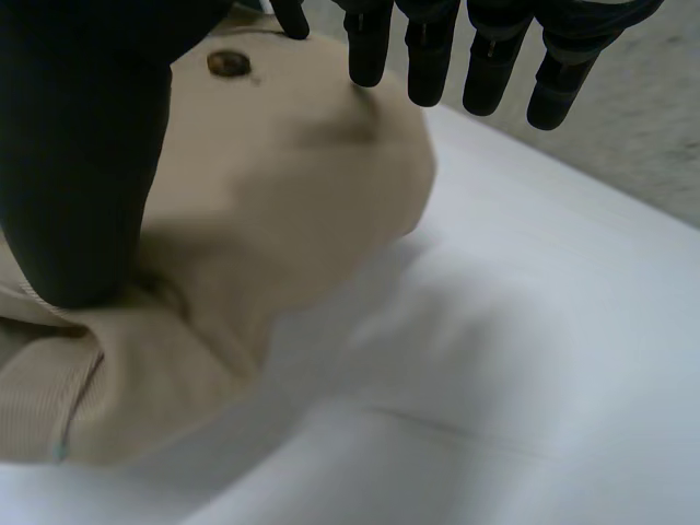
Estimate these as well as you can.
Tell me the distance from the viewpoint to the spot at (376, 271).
~24.6 cm.
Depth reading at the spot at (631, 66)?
~50.4 cm.
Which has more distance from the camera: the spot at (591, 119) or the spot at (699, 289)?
The spot at (591, 119).
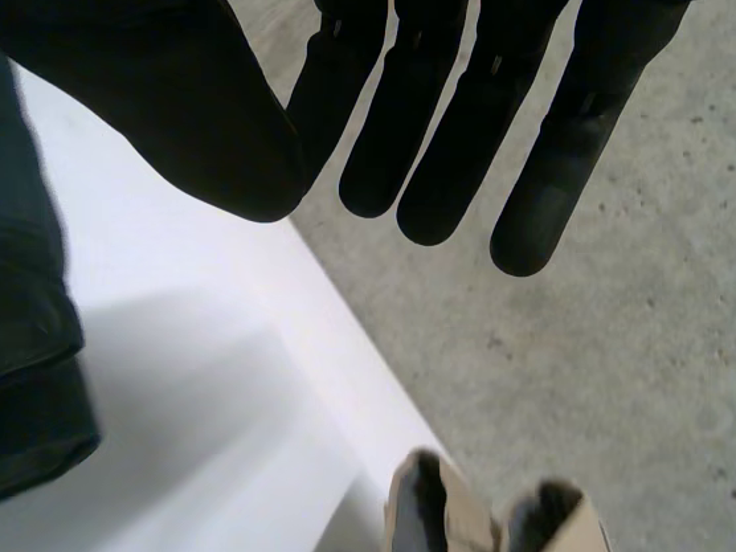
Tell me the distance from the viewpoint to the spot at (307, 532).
~28.1 cm.
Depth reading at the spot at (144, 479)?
~21.4 cm.
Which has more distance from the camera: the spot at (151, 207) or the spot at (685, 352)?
The spot at (685, 352).
